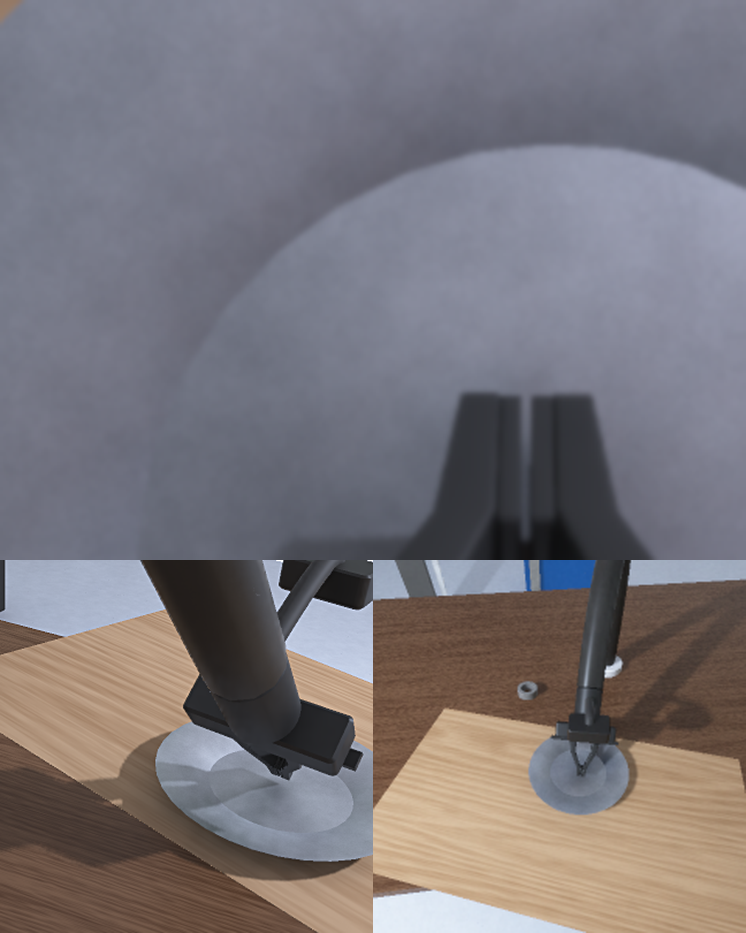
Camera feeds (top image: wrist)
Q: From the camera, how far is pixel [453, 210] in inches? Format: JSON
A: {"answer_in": 5.6}
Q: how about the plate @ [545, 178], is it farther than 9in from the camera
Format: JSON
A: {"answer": false}
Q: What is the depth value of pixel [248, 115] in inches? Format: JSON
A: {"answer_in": 5.6}
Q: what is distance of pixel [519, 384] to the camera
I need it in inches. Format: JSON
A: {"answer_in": 5.5}
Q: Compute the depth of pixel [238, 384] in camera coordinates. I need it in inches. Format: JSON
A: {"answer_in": 5.7}
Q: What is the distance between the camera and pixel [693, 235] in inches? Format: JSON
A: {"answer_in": 5.5}
